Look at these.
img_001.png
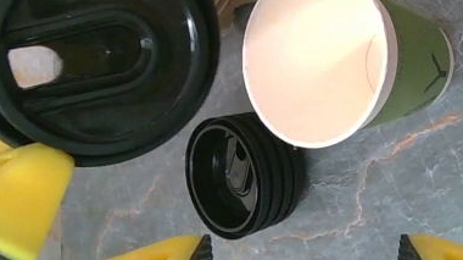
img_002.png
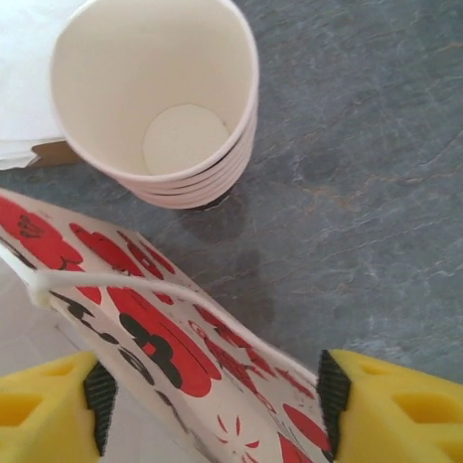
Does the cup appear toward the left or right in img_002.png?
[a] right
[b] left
[b] left

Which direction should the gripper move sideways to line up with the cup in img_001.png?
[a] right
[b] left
[a] right

